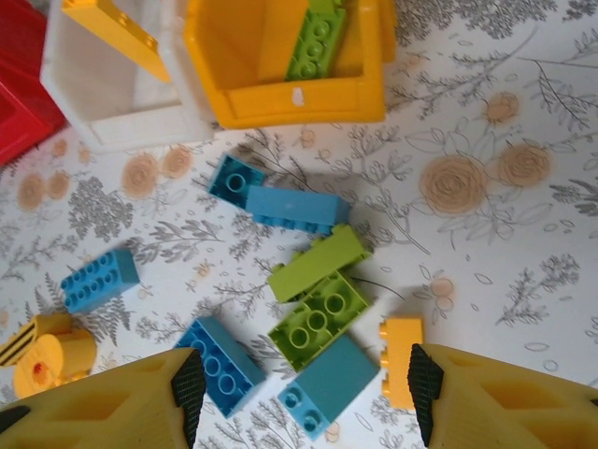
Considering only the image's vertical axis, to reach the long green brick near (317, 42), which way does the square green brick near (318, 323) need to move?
up

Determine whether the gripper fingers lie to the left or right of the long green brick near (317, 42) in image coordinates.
left

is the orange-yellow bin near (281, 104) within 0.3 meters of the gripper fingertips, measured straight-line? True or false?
true

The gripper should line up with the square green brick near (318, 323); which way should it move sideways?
right

